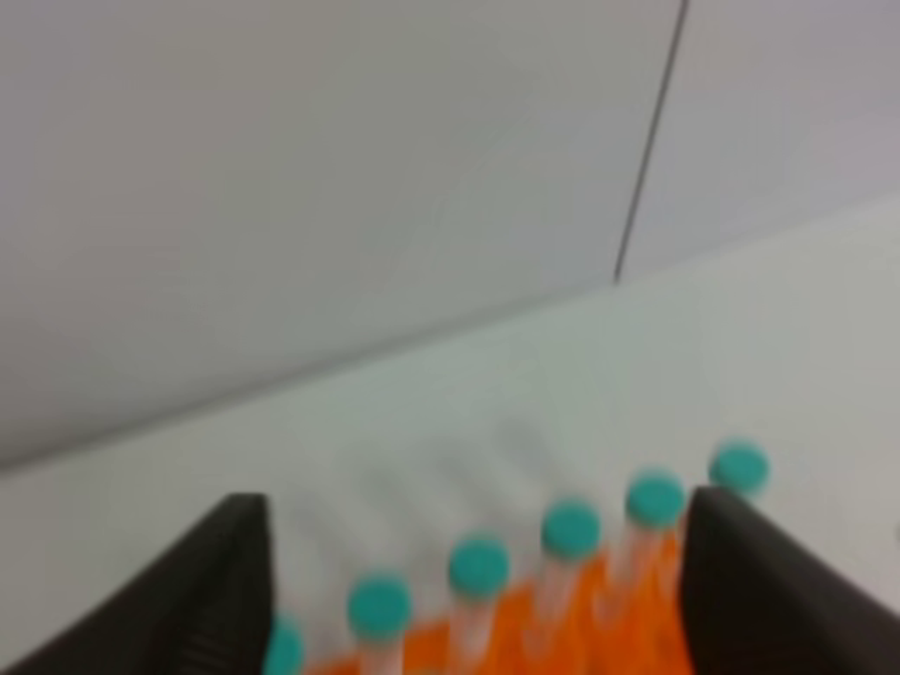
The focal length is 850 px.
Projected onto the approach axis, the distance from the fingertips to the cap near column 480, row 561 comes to 5.1in.
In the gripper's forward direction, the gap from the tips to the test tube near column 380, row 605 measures 4.9in.
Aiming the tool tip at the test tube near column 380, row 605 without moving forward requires 1.1in left and 4.5in down.
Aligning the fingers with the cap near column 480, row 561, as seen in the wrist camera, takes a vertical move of 4.0in down.
